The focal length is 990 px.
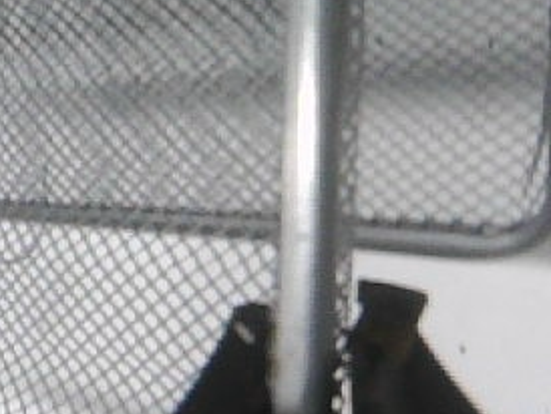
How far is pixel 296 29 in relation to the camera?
0.11 metres

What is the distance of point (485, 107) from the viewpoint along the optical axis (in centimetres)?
22.7

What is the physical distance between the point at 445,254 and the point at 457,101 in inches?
2.34

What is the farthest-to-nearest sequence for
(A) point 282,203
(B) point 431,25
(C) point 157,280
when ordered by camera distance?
(C) point 157,280 > (B) point 431,25 > (A) point 282,203

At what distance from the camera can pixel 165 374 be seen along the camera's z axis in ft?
0.96

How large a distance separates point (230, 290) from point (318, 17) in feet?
0.58

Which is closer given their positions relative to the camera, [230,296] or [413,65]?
[413,65]

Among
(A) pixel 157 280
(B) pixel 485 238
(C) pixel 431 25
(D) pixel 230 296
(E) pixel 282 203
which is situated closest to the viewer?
(E) pixel 282 203

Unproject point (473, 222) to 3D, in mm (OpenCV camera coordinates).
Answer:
(36, 3, 181)

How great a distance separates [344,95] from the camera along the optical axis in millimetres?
107

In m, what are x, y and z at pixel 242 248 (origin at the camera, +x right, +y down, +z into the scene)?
(-0.009, 0.011, 0.273)

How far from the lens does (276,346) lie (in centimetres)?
10.3

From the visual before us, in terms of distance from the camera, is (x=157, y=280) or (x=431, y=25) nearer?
(x=431, y=25)

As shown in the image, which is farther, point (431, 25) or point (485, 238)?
point (431, 25)

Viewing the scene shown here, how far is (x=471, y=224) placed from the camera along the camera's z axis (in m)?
0.18

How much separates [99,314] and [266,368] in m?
0.22

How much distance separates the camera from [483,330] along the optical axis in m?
0.23

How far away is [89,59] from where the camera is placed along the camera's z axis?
317 millimetres

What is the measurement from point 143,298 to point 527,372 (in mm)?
124

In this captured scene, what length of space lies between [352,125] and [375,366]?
0.097 feet

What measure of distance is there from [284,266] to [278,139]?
0.530 ft

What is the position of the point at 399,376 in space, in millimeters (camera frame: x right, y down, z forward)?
(12, 16, 94)

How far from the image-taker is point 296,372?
100mm
